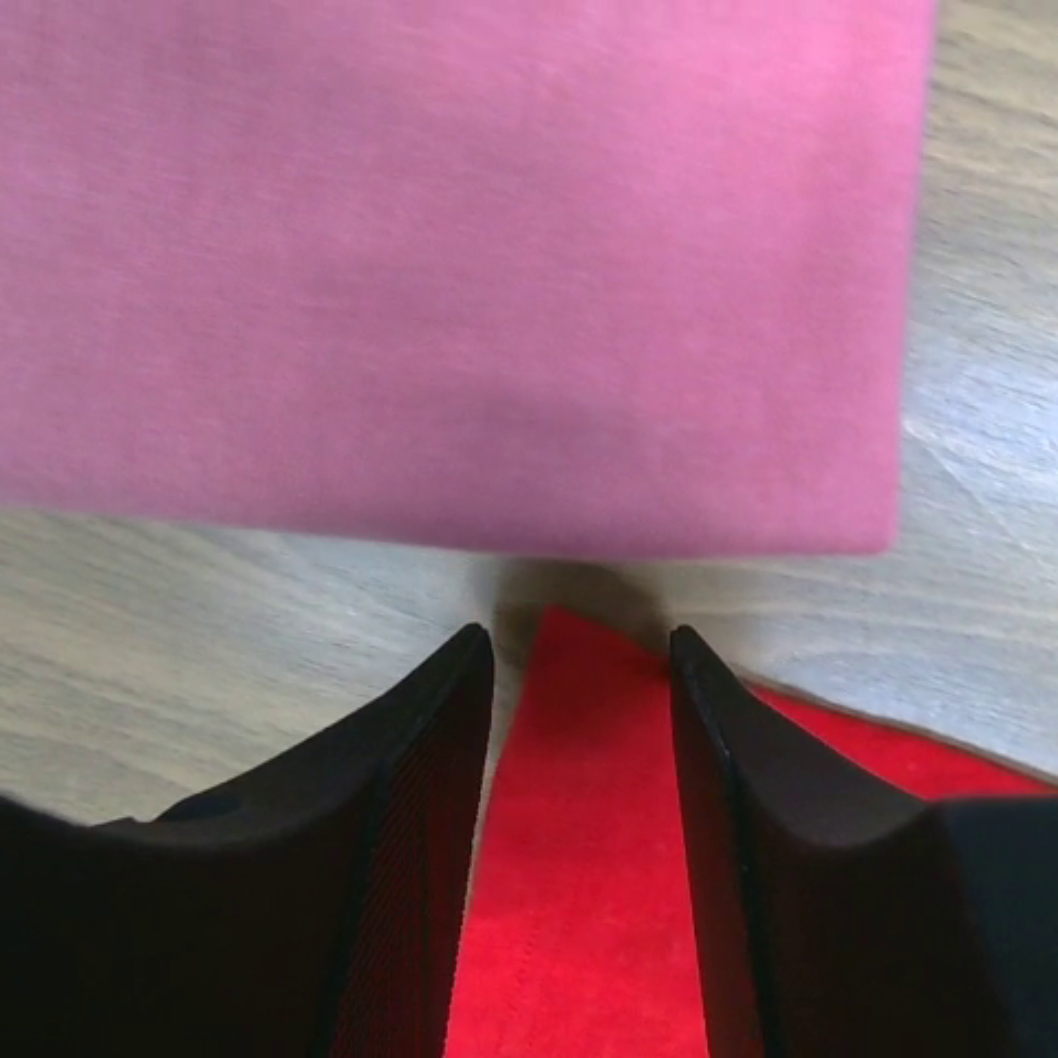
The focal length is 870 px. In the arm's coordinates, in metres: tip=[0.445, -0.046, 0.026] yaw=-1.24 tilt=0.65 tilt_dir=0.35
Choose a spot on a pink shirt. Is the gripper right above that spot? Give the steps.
Pink shirt: pixel (411, 265)
Where the gripper would land: (577, 632)
Error right in the picture ≈ -0.012 m
Error up in the picture ≈ 0.059 m
Picture right, in the arm's axes = (cos(yaw), sin(yaw)) = (cos(-1.24), sin(-1.24)) = (0.325, -0.946)
Picture up, in the arm's axes = (-sin(yaw), cos(yaw)) = (0.946, 0.325)
Move = error right × picture right + error up × picture up = -0.012 × (0.325, -0.946) + 0.059 × (0.946, 0.325) = (0.052, 0.031) m
New position = tip + move = (0.445, -0.046) + (0.052, 0.031) = (0.497, -0.015) m
Distance to move = √(0.052² + 0.031²) = 0.061 m
Lined up (within 0.02 m)? 0.061 ≥ 0.02, so no
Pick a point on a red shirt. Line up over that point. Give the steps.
Red shirt: pixel (574, 884)
Where the gripper would land: (577, 632)
Error right in the picture ≈ -0.001 m
Error up in the picture ≈ -0.052 m
Picture right, in the arm's axes = (cos(yaw), sin(yaw)) = (cos(-1.24), sin(-1.24)) = (0.325, -0.946)
Picture up, in the arm's axes = (-sin(yaw), cos(yaw)) = (0.946, 0.325)
Move = error right × picture right + error up × picture up = -0.001 × (0.325, -0.946) + (-0.052) × (0.946, 0.325) = (-0.050, -0.016) m
New position = tip + move = (0.445, -0.046) + (-0.050, -0.016) = (0.395, -0.062) m
Distance to move = √((-0.050)² + (-0.016)²) = 0.052 m
Lined up already (within 0.02 m)? 0.052 ≥ 0.02, so no
